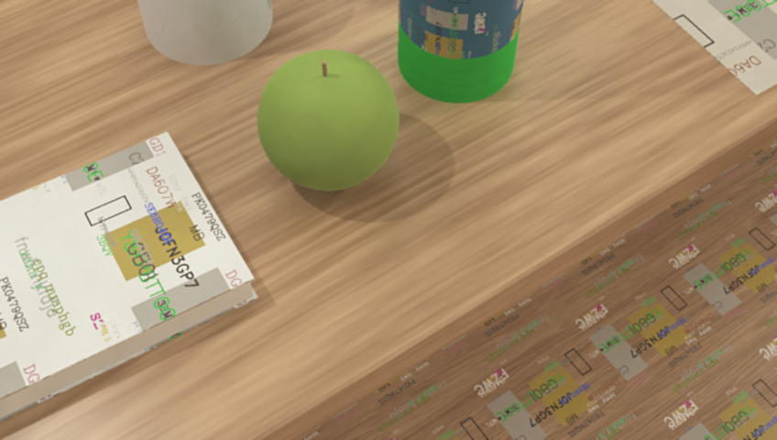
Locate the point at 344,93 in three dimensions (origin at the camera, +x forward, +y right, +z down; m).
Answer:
(0.545, -0.023, -0.068)

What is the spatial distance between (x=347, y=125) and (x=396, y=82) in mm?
114

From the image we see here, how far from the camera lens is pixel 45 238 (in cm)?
55.2

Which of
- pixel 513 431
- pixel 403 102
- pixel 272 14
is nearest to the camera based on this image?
pixel 403 102

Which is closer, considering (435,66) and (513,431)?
(435,66)

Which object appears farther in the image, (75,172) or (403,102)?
(403,102)

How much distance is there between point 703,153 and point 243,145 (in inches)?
11.05

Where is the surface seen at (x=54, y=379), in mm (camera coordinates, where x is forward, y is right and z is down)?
(513, -170, 81)

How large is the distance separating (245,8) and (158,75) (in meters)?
0.073

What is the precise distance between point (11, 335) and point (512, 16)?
1.084ft

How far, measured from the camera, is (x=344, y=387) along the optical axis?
527 mm

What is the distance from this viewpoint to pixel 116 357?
528 millimetres

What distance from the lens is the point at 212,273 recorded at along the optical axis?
1.771 ft

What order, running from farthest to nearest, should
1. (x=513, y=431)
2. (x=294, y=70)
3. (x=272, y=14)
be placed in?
(x=513, y=431), (x=272, y=14), (x=294, y=70)

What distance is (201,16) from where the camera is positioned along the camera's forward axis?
0.620 m

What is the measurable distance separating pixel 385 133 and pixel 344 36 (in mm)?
138

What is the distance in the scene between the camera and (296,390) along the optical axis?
0.524 meters

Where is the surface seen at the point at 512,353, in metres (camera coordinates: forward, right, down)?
(1.234, 0.152, 0.163)

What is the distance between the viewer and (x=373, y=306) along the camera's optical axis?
0.553 metres

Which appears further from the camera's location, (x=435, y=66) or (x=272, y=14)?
(x=272, y=14)

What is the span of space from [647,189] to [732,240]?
0.791 metres

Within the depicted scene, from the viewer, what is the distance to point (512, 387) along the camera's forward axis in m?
1.208

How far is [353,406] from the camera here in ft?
3.915
